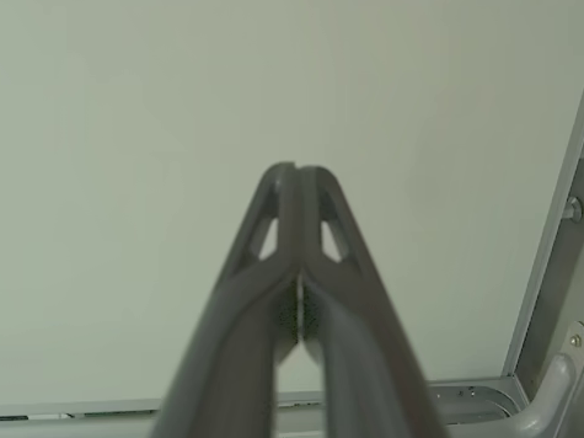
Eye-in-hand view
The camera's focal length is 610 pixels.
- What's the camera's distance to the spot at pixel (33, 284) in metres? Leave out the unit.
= 0.797
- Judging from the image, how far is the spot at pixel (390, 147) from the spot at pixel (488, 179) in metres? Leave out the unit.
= 0.142
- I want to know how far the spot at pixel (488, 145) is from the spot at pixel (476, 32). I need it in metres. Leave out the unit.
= 0.151
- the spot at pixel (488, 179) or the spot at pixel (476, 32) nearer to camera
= spot at pixel (476, 32)
